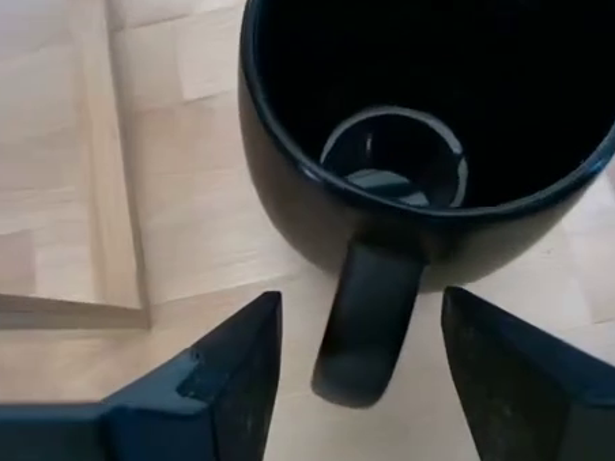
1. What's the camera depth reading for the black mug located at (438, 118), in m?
~0.157 m
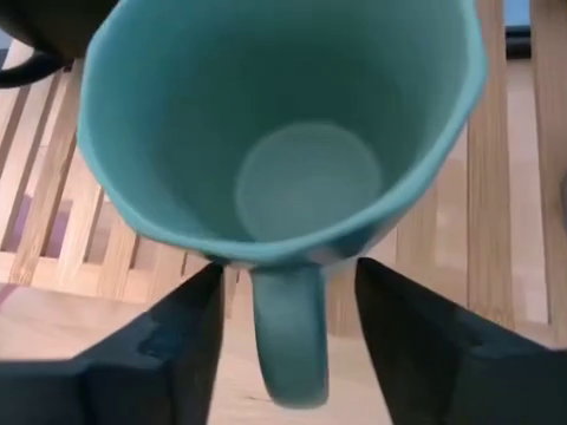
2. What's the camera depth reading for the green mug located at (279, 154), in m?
~0.138 m
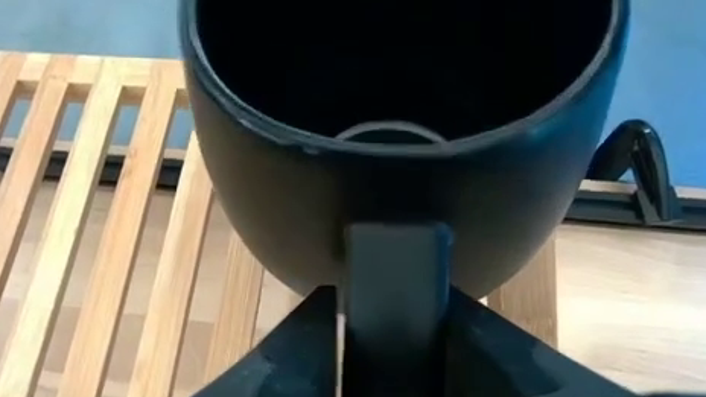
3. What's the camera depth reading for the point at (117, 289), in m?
~0.176 m
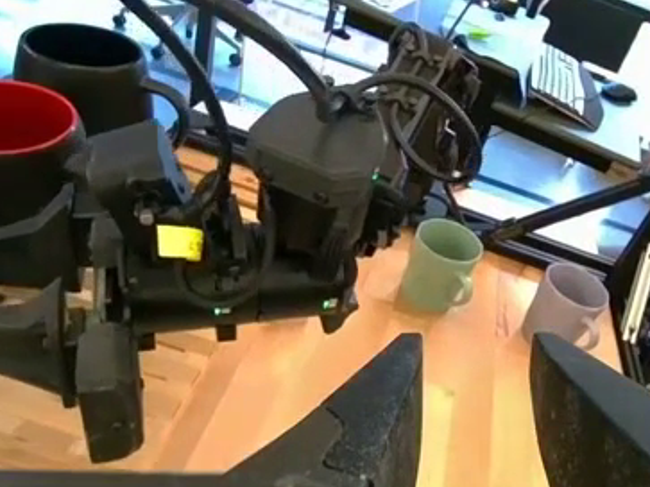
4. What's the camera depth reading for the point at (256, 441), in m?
~0.574 m
